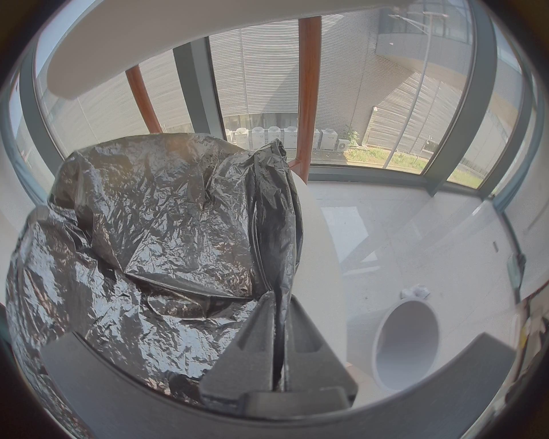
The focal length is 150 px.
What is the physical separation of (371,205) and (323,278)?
0.84 m

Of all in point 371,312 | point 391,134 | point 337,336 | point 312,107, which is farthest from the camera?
point 391,134

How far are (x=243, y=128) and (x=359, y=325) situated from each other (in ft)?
3.16

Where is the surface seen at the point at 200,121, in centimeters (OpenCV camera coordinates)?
(-26.4, -35.3, 44.2)

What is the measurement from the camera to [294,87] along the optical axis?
497 millimetres

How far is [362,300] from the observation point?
1.558 ft

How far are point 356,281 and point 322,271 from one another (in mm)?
532

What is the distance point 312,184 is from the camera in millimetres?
840

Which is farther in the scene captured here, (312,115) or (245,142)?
(245,142)

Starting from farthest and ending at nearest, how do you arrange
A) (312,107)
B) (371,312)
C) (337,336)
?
(371,312), (312,107), (337,336)

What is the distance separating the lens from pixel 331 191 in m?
0.81

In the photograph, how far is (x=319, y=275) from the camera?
0.12m

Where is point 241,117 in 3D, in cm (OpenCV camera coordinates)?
(-15.1, -47.1, 59.6)

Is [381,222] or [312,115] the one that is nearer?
[312,115]

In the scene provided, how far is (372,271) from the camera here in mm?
541

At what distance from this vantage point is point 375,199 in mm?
787

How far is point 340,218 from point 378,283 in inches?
13.60

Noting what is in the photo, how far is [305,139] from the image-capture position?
214 mm

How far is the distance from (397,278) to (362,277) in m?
0.19

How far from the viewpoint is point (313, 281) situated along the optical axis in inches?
4.40

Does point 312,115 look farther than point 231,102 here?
No

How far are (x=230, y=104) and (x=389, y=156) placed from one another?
94.8 cm

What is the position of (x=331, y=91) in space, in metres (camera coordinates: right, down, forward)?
(0.252, -0.562, 0.501)
